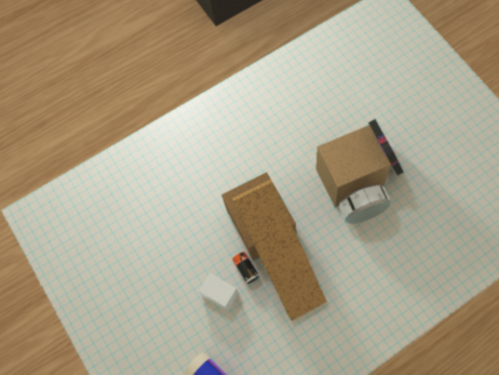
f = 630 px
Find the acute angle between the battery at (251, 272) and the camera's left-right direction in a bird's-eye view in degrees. 60 degrees
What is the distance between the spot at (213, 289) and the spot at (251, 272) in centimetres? 6.8 cm
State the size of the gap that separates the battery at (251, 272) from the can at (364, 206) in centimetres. 17.2 cm
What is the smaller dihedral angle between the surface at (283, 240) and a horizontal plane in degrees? 36 degrees
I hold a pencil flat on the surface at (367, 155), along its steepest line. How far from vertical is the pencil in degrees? 90 degrees
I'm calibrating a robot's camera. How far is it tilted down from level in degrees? 68 degrees
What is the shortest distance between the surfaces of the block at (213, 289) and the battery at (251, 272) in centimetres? 1.9 cm
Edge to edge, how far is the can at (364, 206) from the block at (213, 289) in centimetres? 21.5 cm
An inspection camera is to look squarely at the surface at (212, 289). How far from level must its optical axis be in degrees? 89 degrees
